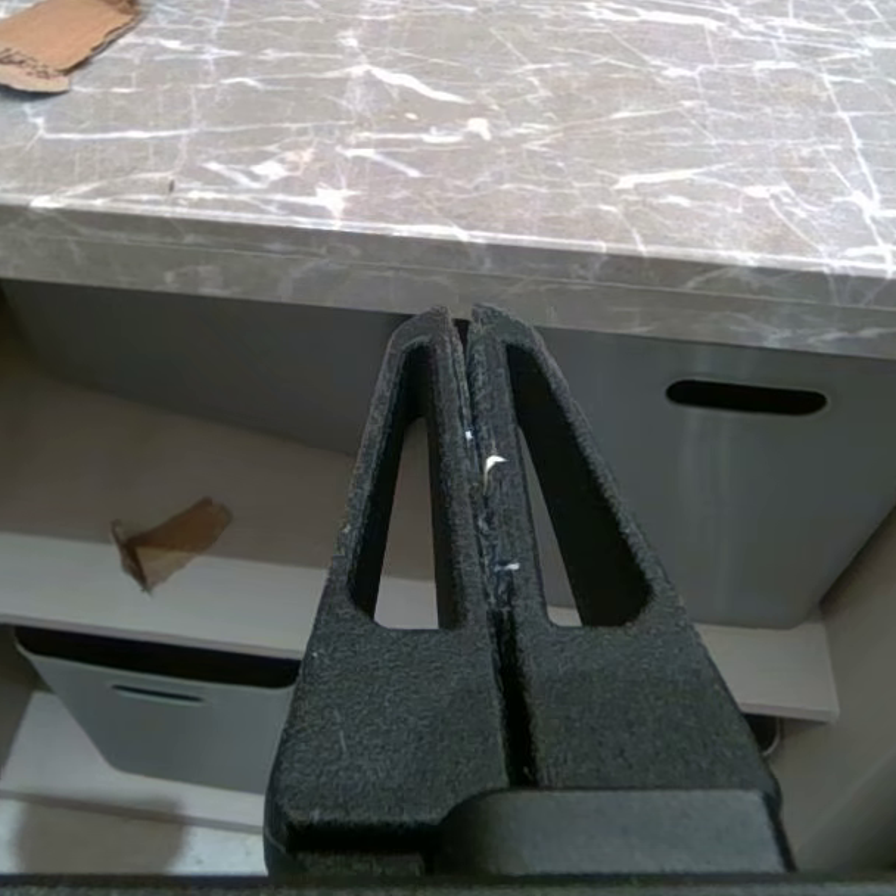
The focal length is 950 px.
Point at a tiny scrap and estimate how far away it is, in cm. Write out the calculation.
Position in the image: (171, 538)
Edge pixels: (122, 560), (231, 524)
Apparent size = sqrt((231 - 122)^2 + (560 - 524)^2) = 115 px
True size: about 8.4 cm
Distance = focal length * true size / apparent size = 950 * 8.4 / 115 = 69.4 cm
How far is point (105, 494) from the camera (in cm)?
75.0
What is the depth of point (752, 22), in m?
0.417
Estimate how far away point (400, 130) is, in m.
0.358
